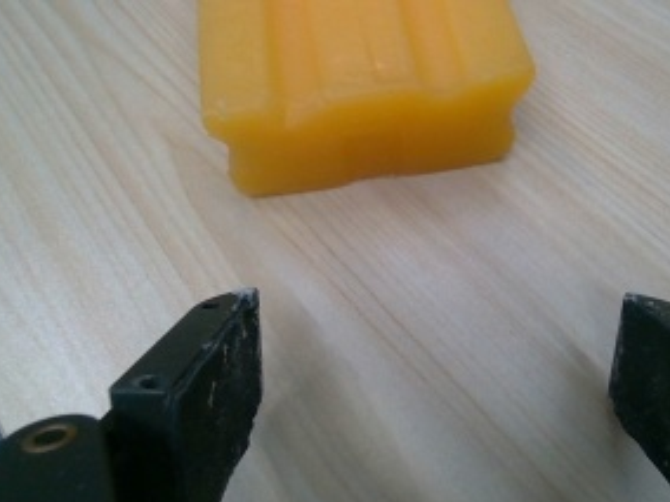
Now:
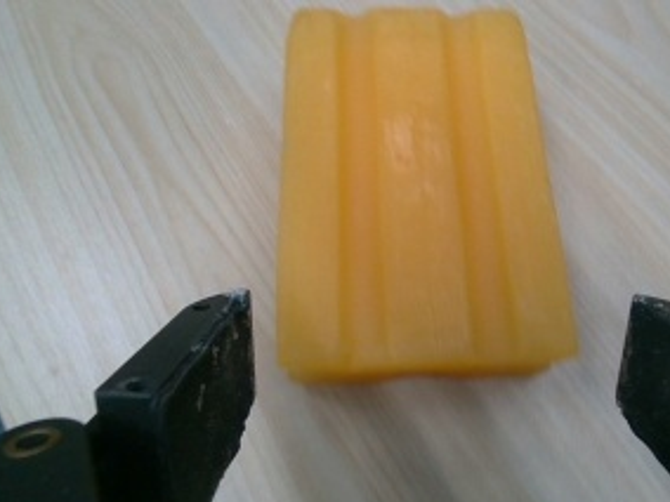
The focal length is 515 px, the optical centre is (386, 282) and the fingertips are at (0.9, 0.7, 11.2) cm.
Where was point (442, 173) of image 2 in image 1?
out of view
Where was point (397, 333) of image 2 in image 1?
[333, 79]
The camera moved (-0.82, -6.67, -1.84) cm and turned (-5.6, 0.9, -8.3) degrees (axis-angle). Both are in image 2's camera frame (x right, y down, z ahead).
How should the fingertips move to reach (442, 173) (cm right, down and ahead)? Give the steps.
In image 1: out of view, so can't triangulate
Depth ≈ 13.6 cm
Right of the camera = (x - centre x) × depth / focal length = (442 - 386) × 13.6 / 515 = 1.5 cm
Down from the camera = (y - centre y) × depth / focal length = (173 - 282) × 13.6 / 515 = -2.9 cm
Offset = (right, down, depth) - fingertips = (1.5, -2.9, 13.6) - (0.9, 0.7, 11.2) = (0.6, -3.6, 2.4) cm
Is that point where the fingertips would close? no
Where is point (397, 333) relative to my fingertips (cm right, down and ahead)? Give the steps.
In image 1: (333, 79)
Lens distortion: small
Without the rotation = (333, 79) rotated by (5.6, -0.9, 8.3) degrees = (357, 12)
Disparity in y = 12 - 333 = -321 px
Pixels from centre = 12 - 282 = -270 px
Depth = (focal length × move down - pixels from centre × move ahead) / disparity = (515 × (-6.67) - (-270) × (-1.84)) / (-321) = (-3435.05 - 496.8) / (-321) = -3931.85 / (-321) = 12.2 cm
Right of the camera = (x - centre x) × depth / focal length = (397 - 386) × 12.2 / 515 = 0.3 cm
Down from the camera = (y - centre y) × depth / focal length = (333 - 282) × 12.2 / 515 = 1.2 cm
Offset = (right, down, depth) - fingertips = (0.3, 1.2, 12.2) - (0.9, 0.7, 11.2) = (-0.6, 0.5, 1.0) cm
Is that point where the fingertips would close? maybe
